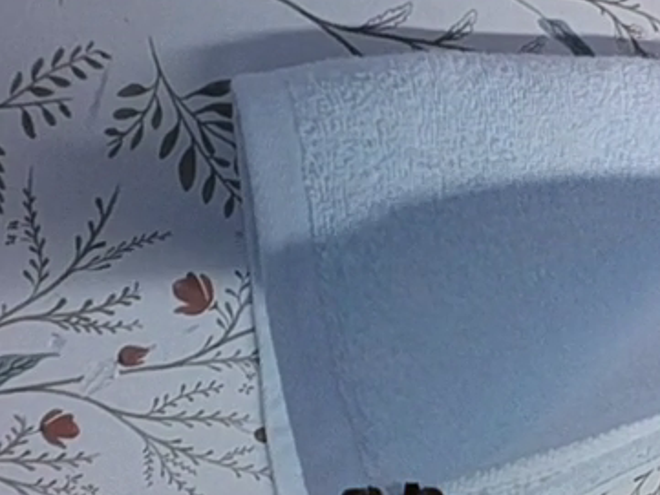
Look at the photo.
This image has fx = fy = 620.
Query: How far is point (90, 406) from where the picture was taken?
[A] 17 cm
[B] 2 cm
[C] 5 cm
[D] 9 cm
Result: [A]
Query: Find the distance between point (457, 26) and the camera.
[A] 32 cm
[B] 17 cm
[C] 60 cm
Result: [B]
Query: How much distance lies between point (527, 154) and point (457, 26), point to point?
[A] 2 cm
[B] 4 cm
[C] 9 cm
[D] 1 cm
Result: [B]
